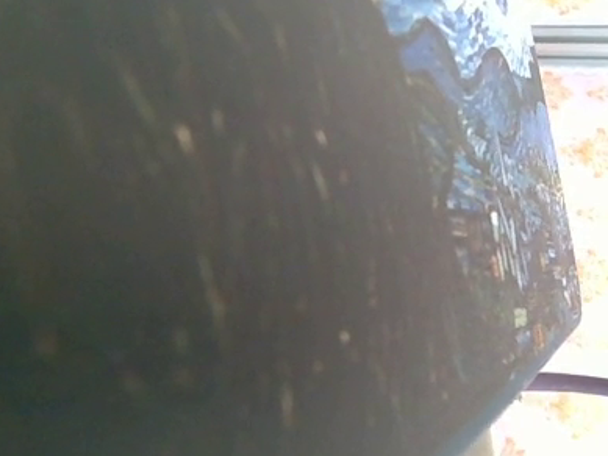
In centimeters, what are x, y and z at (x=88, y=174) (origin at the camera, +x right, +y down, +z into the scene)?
(-1.5, -0.4, 4.1)

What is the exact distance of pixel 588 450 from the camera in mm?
622

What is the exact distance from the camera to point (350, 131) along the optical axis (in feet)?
0.22

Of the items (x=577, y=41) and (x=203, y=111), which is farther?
(x=577, y=41)

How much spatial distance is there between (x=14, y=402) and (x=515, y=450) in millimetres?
684

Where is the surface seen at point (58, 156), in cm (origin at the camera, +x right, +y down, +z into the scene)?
(-1.6, -0.5, 4.0)

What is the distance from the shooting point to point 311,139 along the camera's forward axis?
0.06 metres

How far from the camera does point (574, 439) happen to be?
628 mm

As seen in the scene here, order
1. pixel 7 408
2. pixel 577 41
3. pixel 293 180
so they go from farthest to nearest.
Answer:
pixel 577 41, pixel 293 180, pixel 7 408

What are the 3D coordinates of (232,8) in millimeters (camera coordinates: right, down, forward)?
(-6, -19, 53)

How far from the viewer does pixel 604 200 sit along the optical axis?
27.16 inches

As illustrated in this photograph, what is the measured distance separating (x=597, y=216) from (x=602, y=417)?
21.5 centimetres

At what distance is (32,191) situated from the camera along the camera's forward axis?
0.04 meters

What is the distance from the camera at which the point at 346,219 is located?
0.208 feet

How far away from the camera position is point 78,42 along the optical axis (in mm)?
42

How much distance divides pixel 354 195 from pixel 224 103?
0.063 ft

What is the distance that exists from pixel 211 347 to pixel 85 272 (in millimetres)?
12

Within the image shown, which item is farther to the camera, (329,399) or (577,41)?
(577,41)

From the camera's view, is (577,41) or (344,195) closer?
(344,195)

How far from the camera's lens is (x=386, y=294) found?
2.66 inches

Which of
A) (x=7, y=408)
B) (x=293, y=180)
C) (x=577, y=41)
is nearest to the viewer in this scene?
(x=7, y=408)
